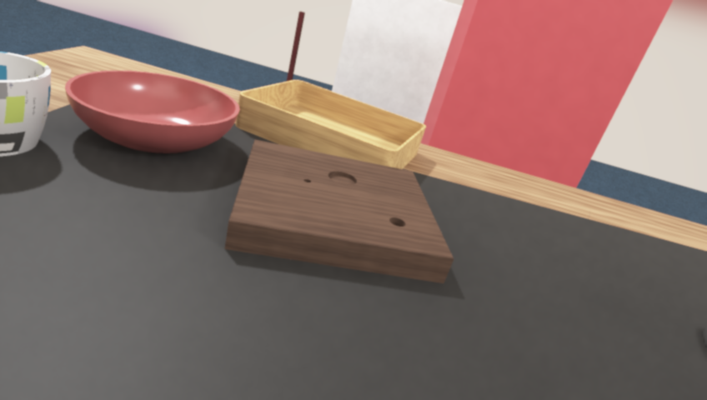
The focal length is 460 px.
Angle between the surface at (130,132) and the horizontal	66 deg
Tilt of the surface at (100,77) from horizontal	80 deg
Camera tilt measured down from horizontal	26 deg
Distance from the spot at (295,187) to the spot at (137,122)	4.4 inches
